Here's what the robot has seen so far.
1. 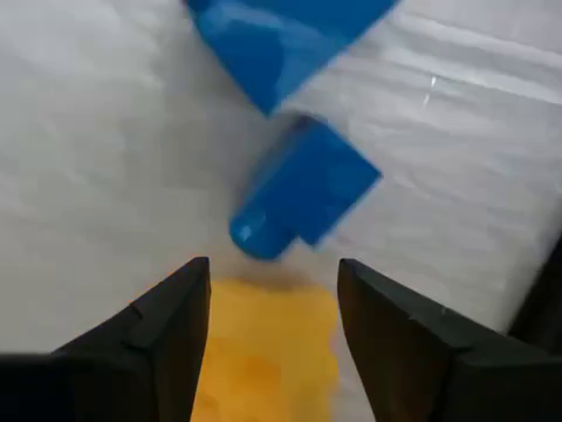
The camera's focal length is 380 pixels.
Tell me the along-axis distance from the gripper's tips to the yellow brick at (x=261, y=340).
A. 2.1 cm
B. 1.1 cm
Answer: A
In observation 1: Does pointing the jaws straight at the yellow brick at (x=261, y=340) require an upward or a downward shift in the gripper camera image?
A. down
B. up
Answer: A
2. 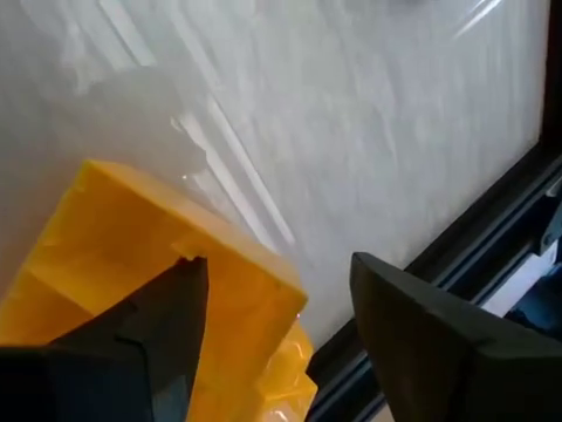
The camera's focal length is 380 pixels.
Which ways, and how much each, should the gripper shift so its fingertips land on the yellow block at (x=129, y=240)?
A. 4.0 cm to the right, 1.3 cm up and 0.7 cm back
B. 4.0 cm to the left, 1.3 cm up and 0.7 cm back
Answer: B
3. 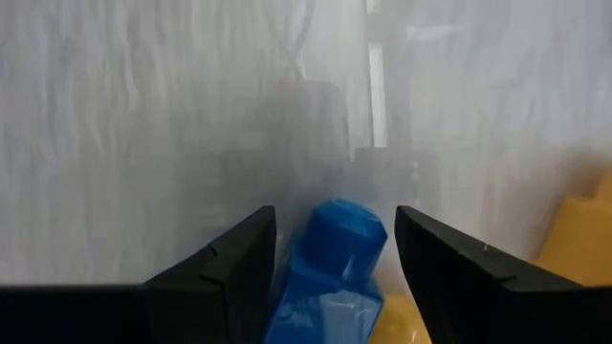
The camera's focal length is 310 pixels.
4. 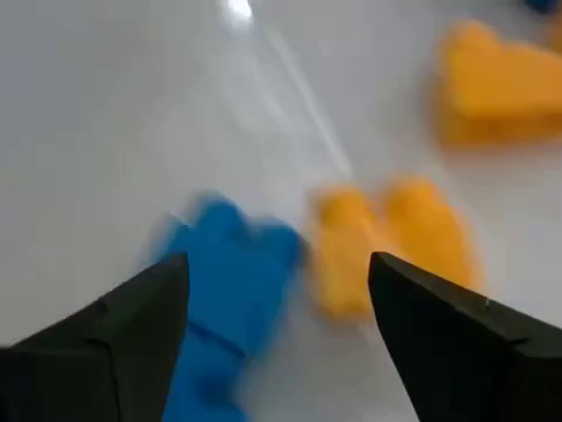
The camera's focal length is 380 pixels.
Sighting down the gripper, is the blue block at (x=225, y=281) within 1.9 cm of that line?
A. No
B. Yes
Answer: A
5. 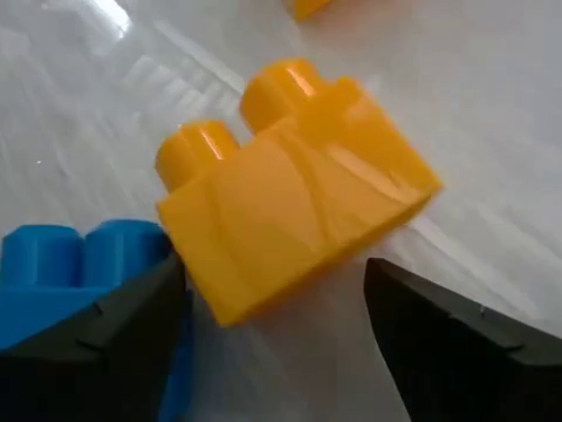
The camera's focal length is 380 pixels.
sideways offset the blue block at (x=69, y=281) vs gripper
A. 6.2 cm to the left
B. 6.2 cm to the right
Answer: A
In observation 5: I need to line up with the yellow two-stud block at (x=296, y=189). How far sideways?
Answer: 0.3 cm to the right
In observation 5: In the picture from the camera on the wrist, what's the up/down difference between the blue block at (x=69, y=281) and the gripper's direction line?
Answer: 0.4 cm down
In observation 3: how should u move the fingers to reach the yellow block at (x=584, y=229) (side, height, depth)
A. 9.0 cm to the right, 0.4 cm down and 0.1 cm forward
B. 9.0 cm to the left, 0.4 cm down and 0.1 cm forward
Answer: A
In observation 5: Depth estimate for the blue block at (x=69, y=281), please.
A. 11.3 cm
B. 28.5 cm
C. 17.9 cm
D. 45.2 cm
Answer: A
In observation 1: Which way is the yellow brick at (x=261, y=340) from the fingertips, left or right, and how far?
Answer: 0.3 cm to the left
